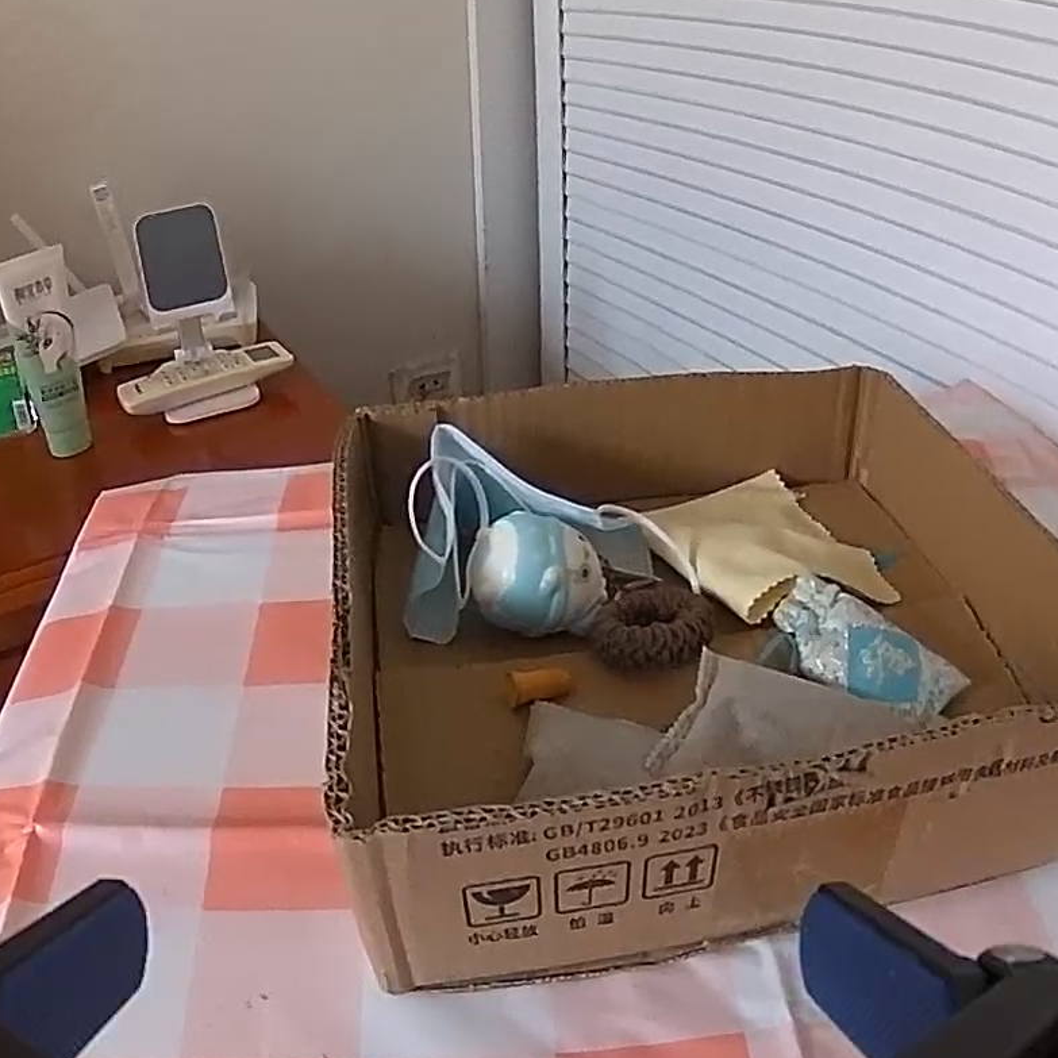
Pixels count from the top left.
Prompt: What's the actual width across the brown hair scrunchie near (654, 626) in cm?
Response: 4.7 cm

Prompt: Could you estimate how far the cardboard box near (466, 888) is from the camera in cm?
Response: 25.7 cm

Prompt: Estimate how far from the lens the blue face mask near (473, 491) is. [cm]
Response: 40.3 cm

